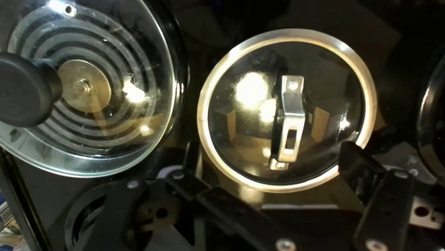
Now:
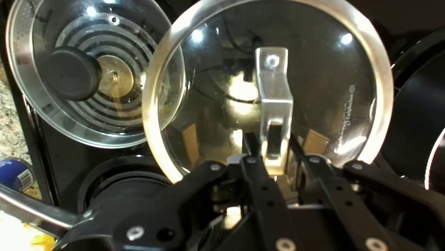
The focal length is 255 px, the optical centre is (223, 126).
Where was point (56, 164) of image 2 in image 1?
[35, 196]
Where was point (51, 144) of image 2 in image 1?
[25, 174]
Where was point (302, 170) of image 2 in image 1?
on the gripper
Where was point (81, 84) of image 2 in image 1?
[28, 104]
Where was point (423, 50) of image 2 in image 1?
out of view
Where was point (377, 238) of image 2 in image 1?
on the gripper
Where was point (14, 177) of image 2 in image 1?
out of view
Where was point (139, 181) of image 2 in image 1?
hidden
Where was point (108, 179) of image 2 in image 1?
[97, 209]
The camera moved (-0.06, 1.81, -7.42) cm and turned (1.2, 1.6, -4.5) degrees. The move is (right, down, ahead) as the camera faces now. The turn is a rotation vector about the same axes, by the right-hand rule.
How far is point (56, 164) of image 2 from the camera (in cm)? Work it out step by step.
Match in image 1: (35, 196)
Lens distortion: small
Without the rotation = (35, 196) rotated by (-1.2, -1.6, 4.5) degrees = (17, 188)
Parallax in x = 17 − 56 = -39 px
Pixels from centre = 17 − 223 = -206 px
Depth = (focal length × move right − pixels from centre × move ahead) ÷ parallax = (255 × (-0.06) − (-206) × (-7.42)) ÷ (-39) = (-15.3 − 1528.52) ÷ (-39) = -1543.82 ÷ (-39) = 39.6 cm
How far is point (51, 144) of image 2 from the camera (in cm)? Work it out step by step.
Match in image 1: (25, 174)
Lens distortion: small
Without the rotation = (25, 174) rotated by (-1.2, -1.6, 4.5) degrees = (9, 164)
Parallax in x = 9 − 51 = -42 px
Pixels from centre = 9 − 223 = -214 px
Depth = (focal length × move right − pixels from centre × move ahead) ÷ parallax = (255 × (-0.06) − (-214) × (-7.42)) ÷ (-42) = (-15.3 − 1587.88) ÷ (-42) = -1603.18 ÷ (-42) = 38.2 cm
